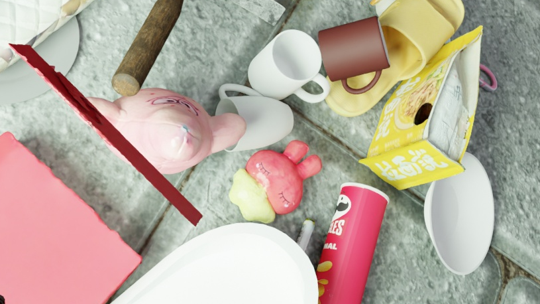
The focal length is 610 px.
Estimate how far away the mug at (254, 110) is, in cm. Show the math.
Opposite edges: (215, 114), (293, 114)
Physical span ≈ 10.5 cm
Apparent span = 293 − 215 = 78 px
Distance from the camera = focal length × physical span ÷ apparent span = 610 × 10.5 ÷ 78 = 82.1 cm
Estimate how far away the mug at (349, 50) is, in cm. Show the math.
Opposite edges: (346, 23), (364, 92)
Physical span ≈ 9.9 cm
Apparent span = √((364 − 346)² + (92 − 23)²) = 71 px
Distance from the camera = focal length × physical span ÷ apparent span = 610 × 9.9 ÷ 71 = 85.1 cm
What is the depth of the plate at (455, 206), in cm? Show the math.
Opposite edges: (465, 152), (465, 275)
Physical span ≈ 18.0 cm
Apparent span = 275 − 152 = 123 px
Distance from the camera = focal length × physical span ÷ apparent span = 610 × 18.0 ÷ 123 = 89.3 cm
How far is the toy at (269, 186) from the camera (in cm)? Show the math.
Opposite edges: (308, 145), (241, 213)
Physical span ≈ 12.7 cm
Apparent span = √((308 − 241)² + (213 − 145)²) = 95 px
Distance from the camera = focal length × physical span ÷ apparent span = 610 × 12.7 ÷ 95 = 81.5 cm
